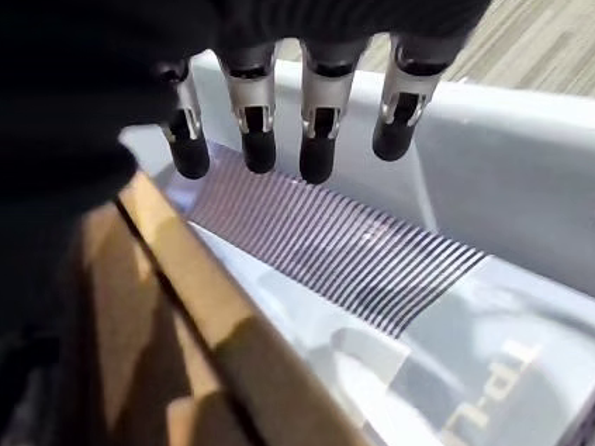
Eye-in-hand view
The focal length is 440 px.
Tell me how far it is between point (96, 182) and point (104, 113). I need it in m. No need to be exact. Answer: 0.01m
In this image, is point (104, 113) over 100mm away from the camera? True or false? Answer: false
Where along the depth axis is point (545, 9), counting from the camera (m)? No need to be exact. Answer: 0.91m
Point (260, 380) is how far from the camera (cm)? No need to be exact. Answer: 8cm
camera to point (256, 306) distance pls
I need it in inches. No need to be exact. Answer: 4in
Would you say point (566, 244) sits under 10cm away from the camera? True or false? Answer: false
